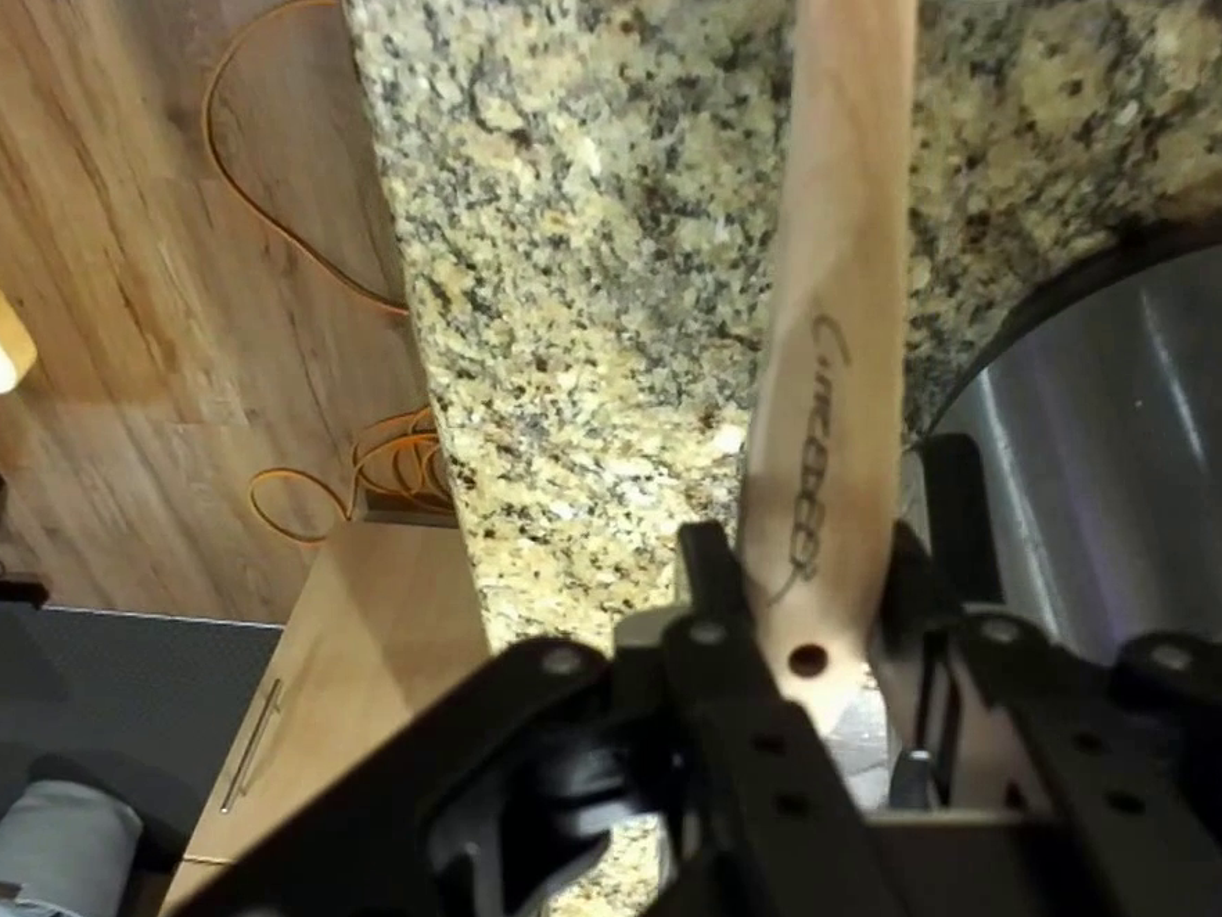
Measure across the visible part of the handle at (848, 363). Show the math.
Physical span ≈ 2.0 cm
Opposite edges: (767, 357), (901, 368)
Span in pixels = √((901 - 767)² + (368 - 357)²) = 134 px
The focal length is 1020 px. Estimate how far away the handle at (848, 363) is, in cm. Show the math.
Distance = focal length × physical span / span in pixels = 1020 × 2.0 / 134 = 15.2 cm
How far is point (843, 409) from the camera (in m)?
0.147
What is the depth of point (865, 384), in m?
0.147
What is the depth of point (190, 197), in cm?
143.9
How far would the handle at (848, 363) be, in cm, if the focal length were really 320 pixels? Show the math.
Distance = focal length × physical span / span in pixels = 320 × 2.0 / 134 = 4.8 cm
